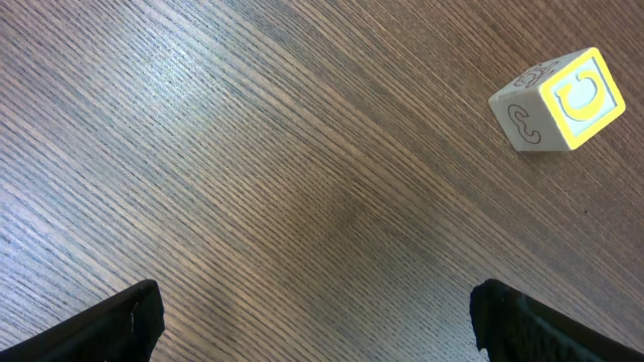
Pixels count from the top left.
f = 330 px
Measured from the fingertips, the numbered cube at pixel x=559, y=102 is 118 millimeters away.
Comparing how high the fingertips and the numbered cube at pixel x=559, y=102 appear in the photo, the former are lower.
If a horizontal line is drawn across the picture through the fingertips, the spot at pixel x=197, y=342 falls below it.
